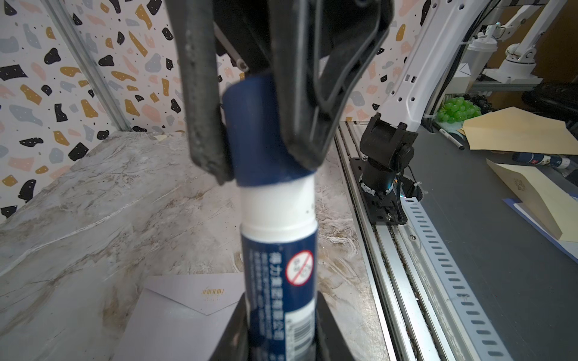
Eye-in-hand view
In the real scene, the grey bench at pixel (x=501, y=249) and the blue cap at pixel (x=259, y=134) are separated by 502 millimetres, point to point.
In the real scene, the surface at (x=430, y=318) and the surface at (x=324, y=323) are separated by 315 millimetres, point to point.
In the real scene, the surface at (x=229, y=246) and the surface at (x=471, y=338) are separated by 371 millimetres, point to point.
